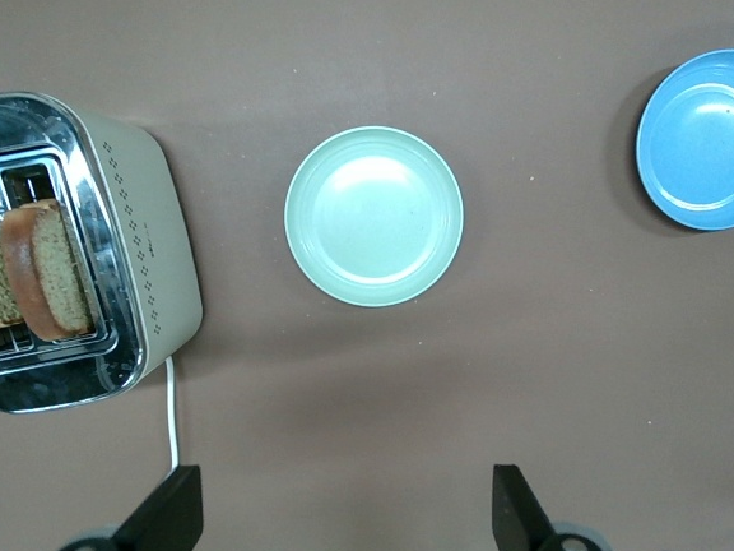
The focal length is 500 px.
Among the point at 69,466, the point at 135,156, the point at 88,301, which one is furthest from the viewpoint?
the point at 69,466

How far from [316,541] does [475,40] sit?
0.638m

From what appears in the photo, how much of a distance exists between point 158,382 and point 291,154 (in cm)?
31.2

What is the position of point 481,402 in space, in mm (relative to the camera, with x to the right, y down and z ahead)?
(142, 158, 608)

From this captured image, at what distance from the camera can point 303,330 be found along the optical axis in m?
0.590

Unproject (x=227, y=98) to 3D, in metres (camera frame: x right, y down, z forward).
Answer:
(-0.153, -0.194, 0.549)

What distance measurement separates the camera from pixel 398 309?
58.9 centimetres

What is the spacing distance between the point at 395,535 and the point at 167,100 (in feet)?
1.950

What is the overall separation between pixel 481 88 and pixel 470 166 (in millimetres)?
86

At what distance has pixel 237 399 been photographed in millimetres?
600

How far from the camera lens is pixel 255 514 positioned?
62.2cm

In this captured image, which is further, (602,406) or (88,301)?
(602,406)

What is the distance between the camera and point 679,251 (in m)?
0.585

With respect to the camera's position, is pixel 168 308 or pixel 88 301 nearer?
pixel 88 301

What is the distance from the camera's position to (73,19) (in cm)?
53.4

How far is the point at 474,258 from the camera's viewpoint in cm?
58.2

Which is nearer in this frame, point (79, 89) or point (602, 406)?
point (79, 89)

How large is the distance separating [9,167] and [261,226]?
24.4cm

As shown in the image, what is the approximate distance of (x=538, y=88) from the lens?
0.555 m

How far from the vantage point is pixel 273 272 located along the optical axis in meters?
0.578

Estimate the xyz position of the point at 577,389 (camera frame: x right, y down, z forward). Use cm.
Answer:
(26.6, 14.4, 60.9)

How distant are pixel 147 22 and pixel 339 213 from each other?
0.941ft

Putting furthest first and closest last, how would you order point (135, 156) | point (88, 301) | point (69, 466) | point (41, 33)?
point (69, 466) → point (41, 33) → point (135, 156) → point (88, 301)
